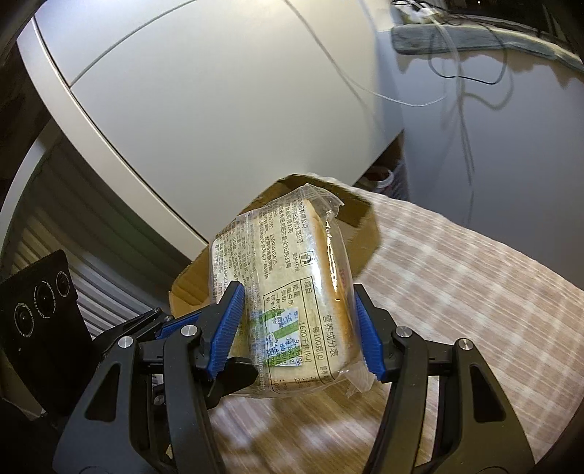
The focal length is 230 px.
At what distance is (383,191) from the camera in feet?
2.199

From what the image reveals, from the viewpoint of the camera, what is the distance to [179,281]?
0.953ft

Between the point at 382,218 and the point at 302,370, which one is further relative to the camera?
the point at 382,218

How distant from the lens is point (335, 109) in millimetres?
417

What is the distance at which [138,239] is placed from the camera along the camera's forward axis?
0.394m

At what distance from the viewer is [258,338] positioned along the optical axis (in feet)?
0.350

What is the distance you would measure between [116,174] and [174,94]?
136 millimetres

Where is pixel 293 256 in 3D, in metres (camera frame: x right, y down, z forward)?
(0.000, 0.013, 0.113)

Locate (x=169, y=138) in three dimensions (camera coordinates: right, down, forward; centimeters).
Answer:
(-17.4, -13.0, 26.3)

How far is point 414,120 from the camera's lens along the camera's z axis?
53.5cm

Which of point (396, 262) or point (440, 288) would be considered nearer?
point (440, 288)

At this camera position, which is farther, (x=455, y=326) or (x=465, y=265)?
(x=465, y=265)

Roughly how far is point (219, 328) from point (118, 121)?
0.303 meters

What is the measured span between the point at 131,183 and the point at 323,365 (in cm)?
31.0

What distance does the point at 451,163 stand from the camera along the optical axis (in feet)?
1.754

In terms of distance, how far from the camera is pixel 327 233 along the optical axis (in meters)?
0.115

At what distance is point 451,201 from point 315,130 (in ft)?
1.841

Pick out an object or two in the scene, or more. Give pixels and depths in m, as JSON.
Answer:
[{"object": "bread", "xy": [291, 291], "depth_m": 0.107}, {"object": "white cabinet", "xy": [219, 109], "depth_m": 0.290}]
